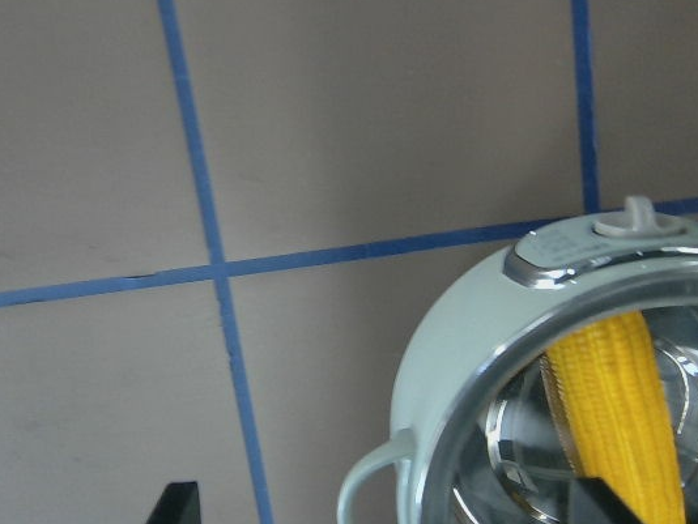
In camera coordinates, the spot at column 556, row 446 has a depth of 14 in.
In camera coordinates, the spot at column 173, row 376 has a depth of 16 in.
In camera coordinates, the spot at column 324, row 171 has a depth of 15 in.
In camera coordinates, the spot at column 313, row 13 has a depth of 14 in.
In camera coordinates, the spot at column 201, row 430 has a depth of 16 in.
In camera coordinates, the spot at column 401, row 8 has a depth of 14 in.
